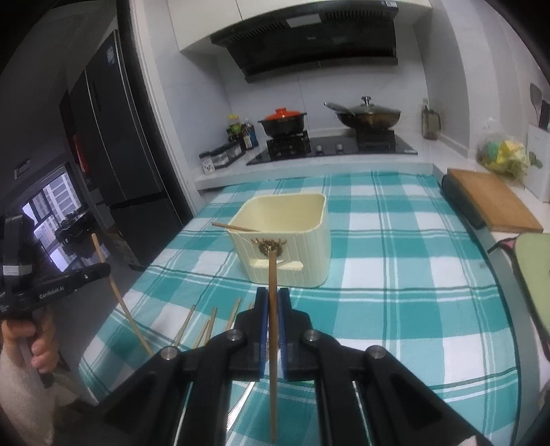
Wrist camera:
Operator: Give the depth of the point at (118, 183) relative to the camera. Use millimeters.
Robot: 1084mm
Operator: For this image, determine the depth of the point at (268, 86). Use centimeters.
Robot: 106.0cm
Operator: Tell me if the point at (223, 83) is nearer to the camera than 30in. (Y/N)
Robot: N
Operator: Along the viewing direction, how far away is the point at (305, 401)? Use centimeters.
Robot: 20.7cm
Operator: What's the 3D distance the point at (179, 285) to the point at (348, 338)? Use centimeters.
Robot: 37.5cm
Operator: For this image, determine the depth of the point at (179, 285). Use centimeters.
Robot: 45.1cm
